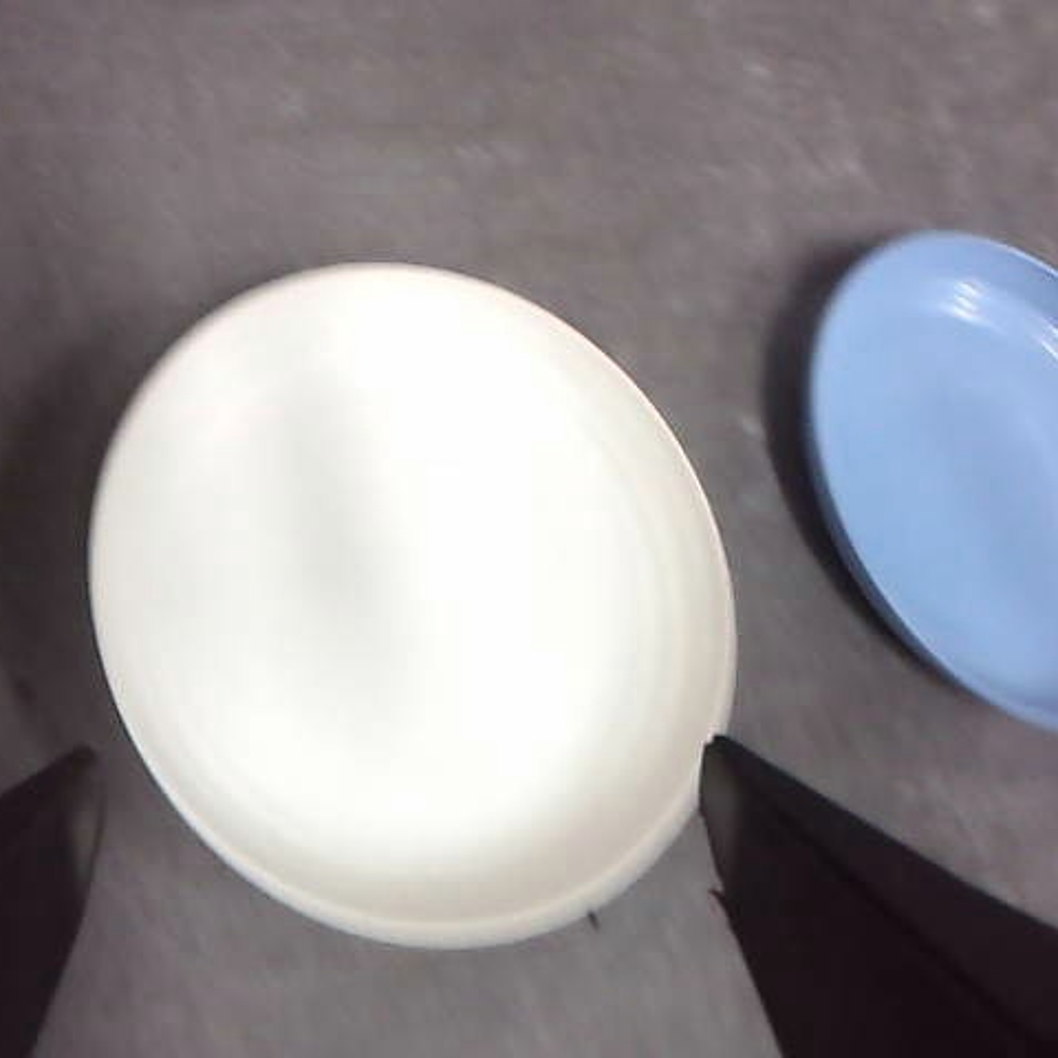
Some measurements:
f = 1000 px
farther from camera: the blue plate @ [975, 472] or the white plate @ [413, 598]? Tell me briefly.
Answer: The blue plate is more distant.
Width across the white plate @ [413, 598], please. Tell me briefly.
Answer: Roughly 20.2 cm.
